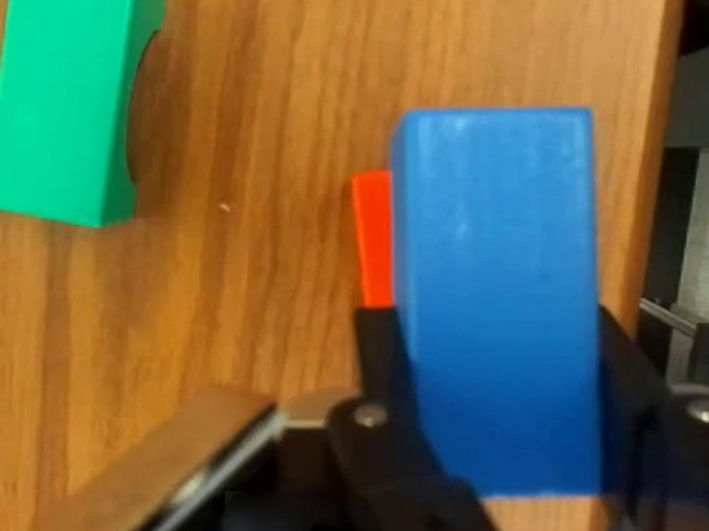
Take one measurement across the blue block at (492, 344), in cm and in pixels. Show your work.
Actual span ≈ 6.2 cm
Edge pixels: (488, 110), (496, 499)
Span in pixels = sqrt((496 - 488)^2 + (499 - 110)^2) = 389 px
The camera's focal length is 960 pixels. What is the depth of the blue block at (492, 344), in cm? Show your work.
Distance = focal length * actual span / span in pixels = 960 * 6.2 / 389 = 15.3 cm
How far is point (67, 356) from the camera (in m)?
0.261
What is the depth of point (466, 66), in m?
0.244
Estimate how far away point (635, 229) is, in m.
0.245
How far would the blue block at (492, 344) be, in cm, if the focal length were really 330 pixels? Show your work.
Distance = focal length * actual span / span in pixels = 330 * 6.2 / 389 = 5.3 cm
